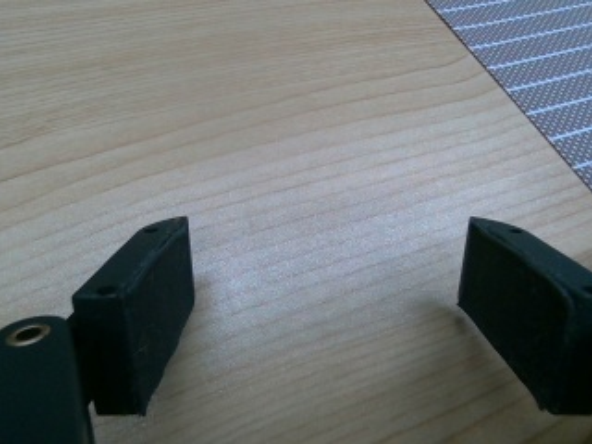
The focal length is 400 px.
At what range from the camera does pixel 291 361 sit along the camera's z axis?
0.325 ft

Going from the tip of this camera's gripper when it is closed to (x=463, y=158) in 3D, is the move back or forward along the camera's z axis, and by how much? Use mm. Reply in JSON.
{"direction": "forward", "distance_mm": 22}

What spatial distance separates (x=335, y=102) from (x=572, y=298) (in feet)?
0.337

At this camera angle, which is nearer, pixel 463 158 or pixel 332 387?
pixel 332 387

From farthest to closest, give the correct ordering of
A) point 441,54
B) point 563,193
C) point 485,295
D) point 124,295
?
point 441,54 → point 563,193 → point 485,295 → point 124,295

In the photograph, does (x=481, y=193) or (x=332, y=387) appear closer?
(x=332, y=387)

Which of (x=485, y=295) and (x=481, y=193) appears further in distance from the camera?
(x=481, y=193)

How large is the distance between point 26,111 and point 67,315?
7.7 cm

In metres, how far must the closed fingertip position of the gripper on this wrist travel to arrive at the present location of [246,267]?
0.022

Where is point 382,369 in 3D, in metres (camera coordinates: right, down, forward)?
(0.021, 0.036, 0.100)

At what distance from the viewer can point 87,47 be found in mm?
152

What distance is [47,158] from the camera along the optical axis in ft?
0.411

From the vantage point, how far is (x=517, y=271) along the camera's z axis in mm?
75

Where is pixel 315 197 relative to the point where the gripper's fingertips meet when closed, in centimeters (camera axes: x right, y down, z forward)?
(-0.2, -1.5, 1.0)

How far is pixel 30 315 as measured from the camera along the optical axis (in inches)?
3.95

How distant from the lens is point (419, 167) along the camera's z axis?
0.434 ft

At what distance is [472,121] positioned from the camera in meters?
0.144

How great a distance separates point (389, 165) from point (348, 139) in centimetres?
1.6

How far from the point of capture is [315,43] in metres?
0.161

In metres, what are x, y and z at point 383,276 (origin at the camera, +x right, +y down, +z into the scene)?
(0.024, 0.015, 0.112)

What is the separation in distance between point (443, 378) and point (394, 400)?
0.014 meters

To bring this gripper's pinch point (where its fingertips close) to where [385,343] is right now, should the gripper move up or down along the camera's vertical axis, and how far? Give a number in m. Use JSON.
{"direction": "down", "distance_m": 0.023}

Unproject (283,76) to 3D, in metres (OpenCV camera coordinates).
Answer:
(-0.005, -0.054, 0.150)

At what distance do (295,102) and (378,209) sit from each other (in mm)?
51

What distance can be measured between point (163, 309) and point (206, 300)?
3.0 centimetres

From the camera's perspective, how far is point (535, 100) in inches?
5.97

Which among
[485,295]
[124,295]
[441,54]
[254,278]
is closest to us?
[124,295]
